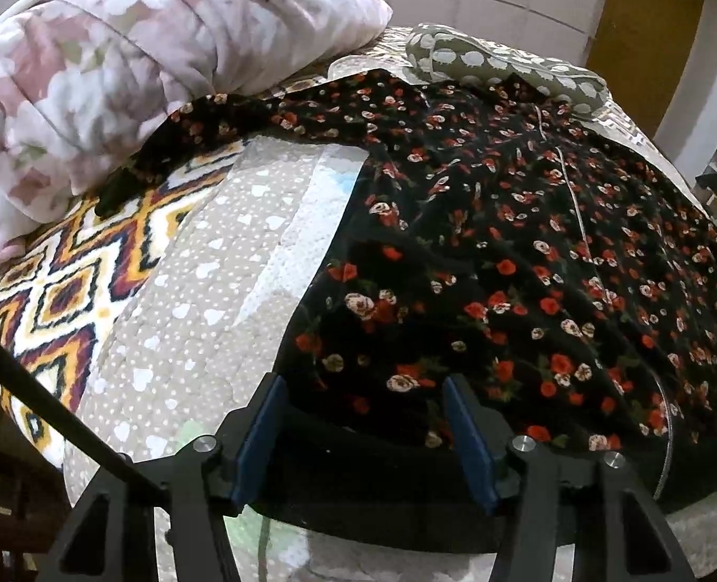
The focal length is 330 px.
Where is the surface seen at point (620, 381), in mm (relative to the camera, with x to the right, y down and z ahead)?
(172, 59, 156)

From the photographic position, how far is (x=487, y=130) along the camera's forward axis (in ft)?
1.24

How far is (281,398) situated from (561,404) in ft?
0.49

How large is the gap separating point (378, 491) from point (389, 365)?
0.07 m

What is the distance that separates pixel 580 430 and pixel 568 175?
32.0 cm

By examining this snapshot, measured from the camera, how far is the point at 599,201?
1.003ft

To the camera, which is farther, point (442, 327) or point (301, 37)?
point (301, 37)

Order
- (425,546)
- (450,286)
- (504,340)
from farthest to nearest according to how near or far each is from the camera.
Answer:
(450,286), (504,340), (425,546)

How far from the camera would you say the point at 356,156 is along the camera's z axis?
322 millimetres

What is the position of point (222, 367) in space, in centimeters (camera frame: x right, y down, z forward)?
(-8.2, 4.6, 18.0)

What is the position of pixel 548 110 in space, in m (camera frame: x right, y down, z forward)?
(0.335, -0.324, 0.440)

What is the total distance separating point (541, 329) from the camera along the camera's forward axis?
180 mm

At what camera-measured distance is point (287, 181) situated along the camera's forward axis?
28.8 cm

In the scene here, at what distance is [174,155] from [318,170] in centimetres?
17.0

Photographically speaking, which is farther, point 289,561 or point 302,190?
point 302,190

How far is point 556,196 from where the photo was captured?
0.942ft

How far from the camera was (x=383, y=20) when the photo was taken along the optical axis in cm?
74.9

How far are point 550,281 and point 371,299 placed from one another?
14.1 centimetres

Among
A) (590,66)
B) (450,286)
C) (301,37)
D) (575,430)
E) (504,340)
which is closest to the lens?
(575,430)

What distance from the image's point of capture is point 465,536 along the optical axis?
0.369ft

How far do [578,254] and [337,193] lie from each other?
0.23 m

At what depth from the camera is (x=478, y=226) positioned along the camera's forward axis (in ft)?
0.82
